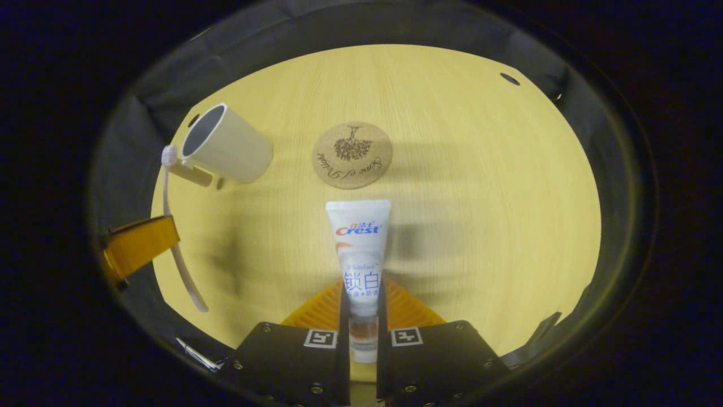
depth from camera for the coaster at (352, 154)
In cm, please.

~18.9 centimeters.

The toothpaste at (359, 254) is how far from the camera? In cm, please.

~11.8 centimeters.

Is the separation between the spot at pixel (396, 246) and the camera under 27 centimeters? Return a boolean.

True

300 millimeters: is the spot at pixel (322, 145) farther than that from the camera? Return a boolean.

False

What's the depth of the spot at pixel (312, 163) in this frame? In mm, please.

~194 millimeters.

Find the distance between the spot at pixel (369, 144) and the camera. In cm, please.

~19.0 centimeters.

